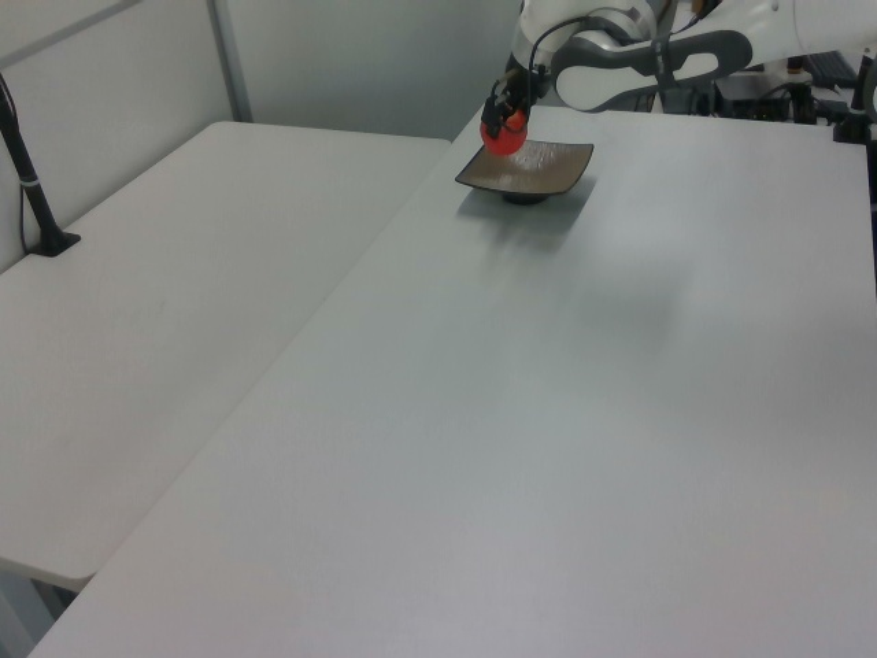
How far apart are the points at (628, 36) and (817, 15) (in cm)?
24.3
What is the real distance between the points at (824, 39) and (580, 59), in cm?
28.5
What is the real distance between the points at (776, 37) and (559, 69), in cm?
26.5
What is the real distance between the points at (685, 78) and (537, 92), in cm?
29.6
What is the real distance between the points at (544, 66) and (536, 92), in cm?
6.7
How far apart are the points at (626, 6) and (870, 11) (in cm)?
31.1
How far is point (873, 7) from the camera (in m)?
0.90
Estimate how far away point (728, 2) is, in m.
0.99
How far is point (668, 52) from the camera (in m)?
1.01
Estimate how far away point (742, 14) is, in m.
0.97
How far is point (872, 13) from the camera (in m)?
0.90
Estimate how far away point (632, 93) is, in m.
1.08
